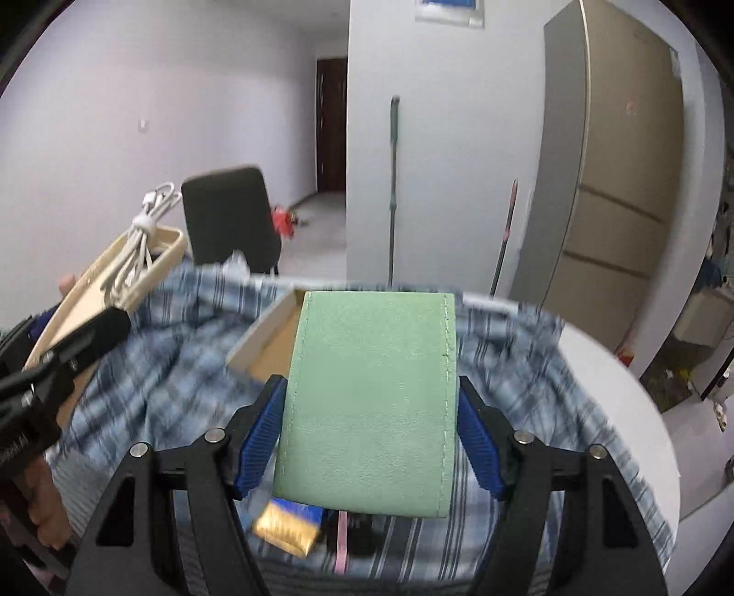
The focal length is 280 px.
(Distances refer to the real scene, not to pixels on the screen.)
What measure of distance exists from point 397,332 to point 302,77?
4.062 meters

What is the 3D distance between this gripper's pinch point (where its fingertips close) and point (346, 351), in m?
0.026

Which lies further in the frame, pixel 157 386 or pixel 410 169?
pixel 410 169

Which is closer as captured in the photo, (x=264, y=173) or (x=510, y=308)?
(x=510, y=308)

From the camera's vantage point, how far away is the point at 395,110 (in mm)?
1083

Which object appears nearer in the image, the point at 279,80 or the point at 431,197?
the point at 431,197

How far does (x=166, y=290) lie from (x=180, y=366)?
0.407ft

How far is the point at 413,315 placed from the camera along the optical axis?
118 mm

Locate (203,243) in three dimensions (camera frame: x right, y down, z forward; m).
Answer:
(-0.680, -0.266, 1.026)

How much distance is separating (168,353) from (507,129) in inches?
58.06

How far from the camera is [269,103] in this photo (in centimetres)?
231.7

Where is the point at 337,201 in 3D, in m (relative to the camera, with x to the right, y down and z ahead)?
(-0.392, -1.447, 3.713)

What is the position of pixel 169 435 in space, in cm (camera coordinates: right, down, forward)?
(-23.5, 15.5, 25.1)

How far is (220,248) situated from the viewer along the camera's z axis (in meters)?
1.067

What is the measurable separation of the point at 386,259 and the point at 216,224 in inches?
35.55

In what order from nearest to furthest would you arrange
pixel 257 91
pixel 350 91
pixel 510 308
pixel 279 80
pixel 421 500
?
pixel 421 500, pixel 510 308, pixel 350 91, pixel 257 91, pixel 279 80

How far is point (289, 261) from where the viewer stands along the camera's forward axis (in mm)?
2306

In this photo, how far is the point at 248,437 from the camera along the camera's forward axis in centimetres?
7.2

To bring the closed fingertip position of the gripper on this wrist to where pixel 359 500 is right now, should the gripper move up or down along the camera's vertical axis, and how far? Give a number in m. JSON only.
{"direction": "down", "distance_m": 0.031}

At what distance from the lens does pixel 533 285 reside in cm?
111.2

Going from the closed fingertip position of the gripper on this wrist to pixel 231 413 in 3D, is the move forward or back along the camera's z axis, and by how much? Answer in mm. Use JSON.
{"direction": "forward", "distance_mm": 155}

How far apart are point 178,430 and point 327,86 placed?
4327 millimetres

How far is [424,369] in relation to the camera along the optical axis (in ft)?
0.348

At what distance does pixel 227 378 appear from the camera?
1.112ft

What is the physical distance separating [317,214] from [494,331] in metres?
3.236

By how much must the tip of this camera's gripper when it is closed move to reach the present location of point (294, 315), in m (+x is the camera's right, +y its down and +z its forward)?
(-0.115, -0.022, 0.312)

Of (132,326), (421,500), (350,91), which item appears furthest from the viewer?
(350,91)
